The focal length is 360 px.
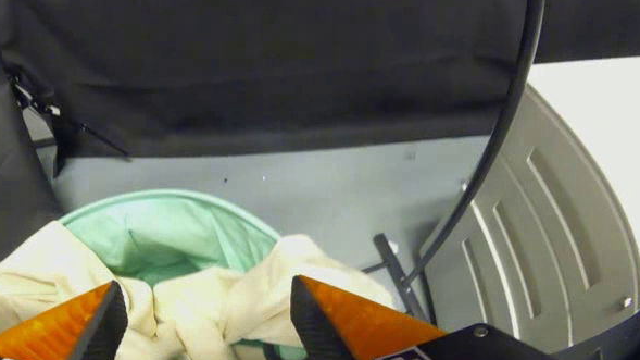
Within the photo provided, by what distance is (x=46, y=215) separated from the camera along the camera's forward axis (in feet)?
2.400

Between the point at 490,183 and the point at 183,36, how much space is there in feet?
2.542

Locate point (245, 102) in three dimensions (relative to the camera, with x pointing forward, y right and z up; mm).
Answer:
(949, -208, 248)

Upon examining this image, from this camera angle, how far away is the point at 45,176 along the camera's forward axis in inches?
29.04

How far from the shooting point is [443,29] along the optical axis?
874 millimetres

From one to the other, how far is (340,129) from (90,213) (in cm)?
84.3

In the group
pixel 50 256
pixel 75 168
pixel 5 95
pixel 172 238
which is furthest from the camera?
pixel 75 168

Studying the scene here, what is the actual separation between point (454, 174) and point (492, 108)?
34.9 cm

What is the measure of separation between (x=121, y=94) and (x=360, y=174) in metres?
0.756

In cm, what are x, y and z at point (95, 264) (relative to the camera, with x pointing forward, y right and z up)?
(33.2, -24.6, -12.4)

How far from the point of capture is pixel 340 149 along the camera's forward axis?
3.646 feet

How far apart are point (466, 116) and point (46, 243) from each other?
1255 mm

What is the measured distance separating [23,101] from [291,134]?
2.664ft

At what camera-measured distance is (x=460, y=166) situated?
3.645ft

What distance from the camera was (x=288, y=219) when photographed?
3.137 feet

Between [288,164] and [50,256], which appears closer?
[50,256]

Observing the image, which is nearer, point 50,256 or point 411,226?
point 50,256

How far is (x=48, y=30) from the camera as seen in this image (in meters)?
0.607

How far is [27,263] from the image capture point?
282 millimetres

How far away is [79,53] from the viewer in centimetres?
68.6

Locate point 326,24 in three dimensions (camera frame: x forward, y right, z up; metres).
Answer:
(0.793, 0.040, 0.427)

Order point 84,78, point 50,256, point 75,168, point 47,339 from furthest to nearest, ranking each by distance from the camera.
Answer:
point 75,168, point 84,78, point 50,256, point 47,339
